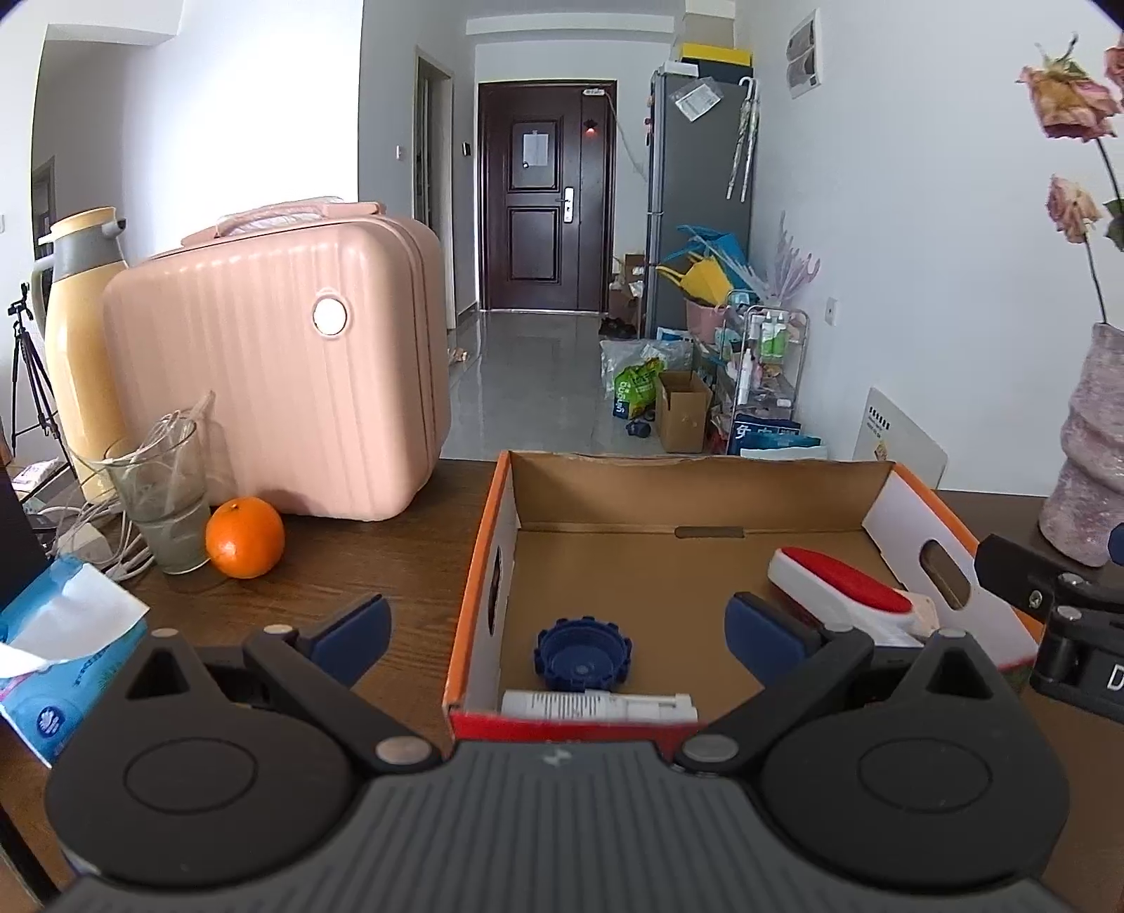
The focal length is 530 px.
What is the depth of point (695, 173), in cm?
240.1
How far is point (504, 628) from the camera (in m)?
0.317
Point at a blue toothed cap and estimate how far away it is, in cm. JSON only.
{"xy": [584, 652], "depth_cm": 28.5}
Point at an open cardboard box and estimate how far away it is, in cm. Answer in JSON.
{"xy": [693, 496], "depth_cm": 39.1}
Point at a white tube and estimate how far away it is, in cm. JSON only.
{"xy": [598, 704], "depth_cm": 19.4}
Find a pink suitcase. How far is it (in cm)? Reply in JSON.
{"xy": [282, 359], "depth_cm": 32.6}
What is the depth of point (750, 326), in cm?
173.9
